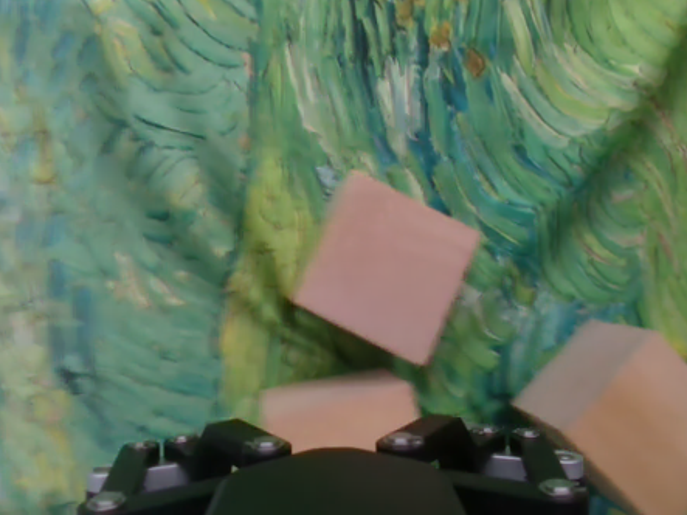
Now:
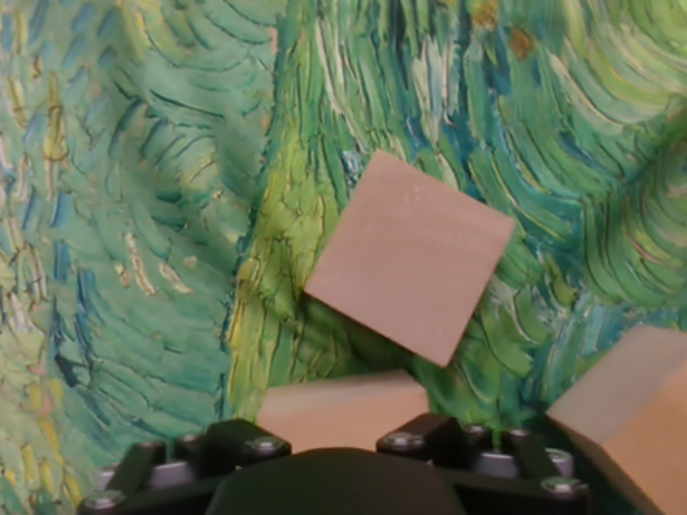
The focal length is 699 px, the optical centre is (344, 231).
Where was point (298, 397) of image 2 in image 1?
[287, 398]
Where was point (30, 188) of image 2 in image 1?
[21, 210]
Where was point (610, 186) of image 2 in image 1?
[559, 195]
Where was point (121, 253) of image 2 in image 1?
[114, 270]
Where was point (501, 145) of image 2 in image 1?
[461, 158]
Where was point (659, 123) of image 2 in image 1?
[601, 135]
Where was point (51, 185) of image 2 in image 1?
[42, 207]
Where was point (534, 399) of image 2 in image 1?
[500, 391]
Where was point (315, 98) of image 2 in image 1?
[288, 118]
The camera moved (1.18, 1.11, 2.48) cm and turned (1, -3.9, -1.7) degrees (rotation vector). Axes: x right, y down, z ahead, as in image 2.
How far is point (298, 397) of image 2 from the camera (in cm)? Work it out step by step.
In image 1: (287, 398)
Lens distortion: small
Corrected for the turn = (287, 398) rotated by (-1, 3.9, 1.7) degrees = (329, 409)
Disparity in x = 329 - 298 = 31 px
Pixels from centre = 329 - 344 = -15 px
Depth = (focal length · move right - pixels from centre · move ahead) / disparity = (699 · 1.18 - (-15) · 2.48) / 31 = (824.82 - (-37.2)) / 31 = 862.02 / 31 = 27.8 cm
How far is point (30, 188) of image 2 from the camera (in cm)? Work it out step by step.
In image 1: (21, 210)
Lens distortion: small
Corrected for the turn = (21, 210) rotated by (-1, 3.9, 1.7) degrees = (78, 214)
Disparity in x = 78 - 30 = 48 px
Pixels from centre = 78 - 344 = -266 px
Depth = (focal length · move right - pixels from centre · move ahead) / disparity = (699 · 1.18 - (-266) · 2.48) / 48 = (824.82 - (-659.68)) / 48 = 1484.5 / 48 = 30.9 cm
